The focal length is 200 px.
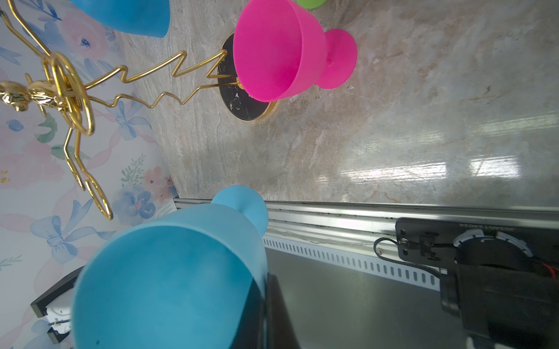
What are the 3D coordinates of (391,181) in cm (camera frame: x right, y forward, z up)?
(19.5, 30.7, -1.0)

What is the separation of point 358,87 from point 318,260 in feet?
1.12

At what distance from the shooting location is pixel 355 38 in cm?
27.5

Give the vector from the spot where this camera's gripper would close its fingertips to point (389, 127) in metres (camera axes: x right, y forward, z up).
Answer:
(0.178, 0.191, 0.115)

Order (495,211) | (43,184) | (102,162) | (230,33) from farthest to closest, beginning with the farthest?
(102,162) > (43,184) > (230,33) > (495,211)

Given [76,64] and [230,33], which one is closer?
[230,33]

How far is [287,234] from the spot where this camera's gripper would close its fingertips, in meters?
0.40

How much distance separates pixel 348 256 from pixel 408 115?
265mm

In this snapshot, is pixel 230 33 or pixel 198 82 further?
pixel 198 82

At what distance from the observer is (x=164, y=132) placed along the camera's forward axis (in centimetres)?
70.9

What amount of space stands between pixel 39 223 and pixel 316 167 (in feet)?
2.57

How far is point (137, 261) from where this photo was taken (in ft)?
0.37

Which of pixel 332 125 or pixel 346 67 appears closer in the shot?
pixel 346 67

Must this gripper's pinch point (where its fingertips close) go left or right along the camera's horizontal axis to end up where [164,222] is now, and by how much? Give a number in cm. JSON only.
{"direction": "left", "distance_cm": 4.5}

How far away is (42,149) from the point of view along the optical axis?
0.57 m

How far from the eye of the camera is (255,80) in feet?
0.73

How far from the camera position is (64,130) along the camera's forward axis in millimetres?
615

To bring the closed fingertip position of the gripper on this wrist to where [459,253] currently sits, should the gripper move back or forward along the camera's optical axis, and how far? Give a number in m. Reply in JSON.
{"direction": "forward", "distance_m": 0.140}

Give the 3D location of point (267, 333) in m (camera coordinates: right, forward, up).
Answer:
(0.000, 0.063, -0.048)

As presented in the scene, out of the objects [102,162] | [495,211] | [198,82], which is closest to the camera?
[495,211]

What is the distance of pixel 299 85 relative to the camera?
19.3 centimetres

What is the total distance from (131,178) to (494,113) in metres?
0.94

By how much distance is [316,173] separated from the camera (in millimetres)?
384

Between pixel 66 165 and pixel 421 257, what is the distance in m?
0.94

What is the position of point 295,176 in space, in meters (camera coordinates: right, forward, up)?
(0.060, 0.418, -0.004)

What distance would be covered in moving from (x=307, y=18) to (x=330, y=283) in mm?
467

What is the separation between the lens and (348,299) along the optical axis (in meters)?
0.43
